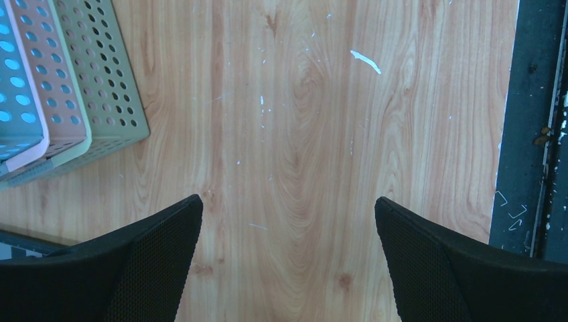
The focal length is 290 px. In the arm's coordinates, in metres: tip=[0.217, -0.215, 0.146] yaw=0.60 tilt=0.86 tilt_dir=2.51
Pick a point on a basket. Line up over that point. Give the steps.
Basket: at (88, 26)
Spot straight below the gripper: (341, 174)
Gap right in the image ≈ -0.254 m
Gap up in the image ≈ 0.146 m
Image right, in the arm's axes = (cos(yaw), sin(yaw)) = (cos(0.60), sin(0.60)) = (0.825, 0.565)
Image up, in the arm's axes = (-sin(yaw), cos(yaw)) = (-0.565, 0.825)
Move = gap right × image right + gap up × image up = -0.254 × (0.825, 0.565) + 0.146 × (-0.565, 0.825) = (-0.292, -0.023) m
Target = tip + move = (0.217, -0.215) + (-0.292, -0.023) = (-0.075, -0.238) m
Length of the move = √((-0.292)² + (-0.023)²) = 0.293 m
Lined up before the move (within 0.02 m)? 0.293 ≥ 0.02, so no
